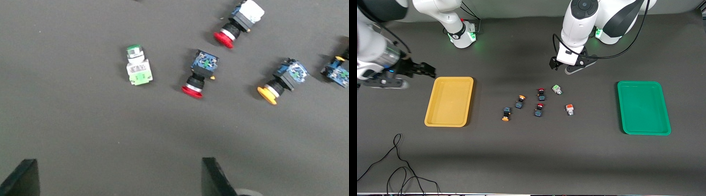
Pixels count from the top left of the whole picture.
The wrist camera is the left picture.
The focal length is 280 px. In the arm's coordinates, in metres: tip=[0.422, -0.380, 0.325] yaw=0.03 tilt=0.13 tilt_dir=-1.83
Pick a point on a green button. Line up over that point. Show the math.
Green button: at (138, 67)
Going straight down, the gripper lands at: (139, 69)
Gap right in the picture: about -0.002 m
Gap up in the picture: about 0.002 m
Picture right, in the arm's axes = (cos(yaw), sin(yaw)) = (cos(0.03), sin(0.03)) = (1.000, 0.030)
Picture up, in the arm's axes = (-sin(yaw), cos(yaw)) = (-0.030, 1.000)
Move = gap right * picture right + gap up * picture up = -0.002 * (1.000, 0.030) + 0.002 * (-0.030, 1.000) = (-0.002, 0.002) m
New position = tip + move = (0.422, -0.380) + (-0.002, 0.002) = (0.420, -0.378) m
Length of the move = sqrt((-0.002)^2 + 0.002^2) = 0.003 m
Lined up before the move (within 0.02 m)? 0.003 < 0.02, so yes
